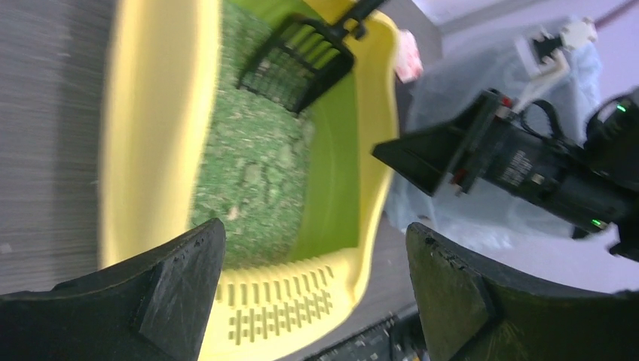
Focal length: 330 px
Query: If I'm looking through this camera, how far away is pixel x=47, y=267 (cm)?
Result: Somewhere near 23.4cm.
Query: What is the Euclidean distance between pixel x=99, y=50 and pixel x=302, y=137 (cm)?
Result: roughly 22.5cm
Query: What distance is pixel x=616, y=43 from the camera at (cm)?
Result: I'd say 70.1cm.
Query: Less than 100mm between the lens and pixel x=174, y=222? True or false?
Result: false
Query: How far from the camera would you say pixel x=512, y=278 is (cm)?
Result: Close to 7.2cm.
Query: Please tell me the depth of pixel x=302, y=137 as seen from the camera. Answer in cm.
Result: Close to 41.6cm.
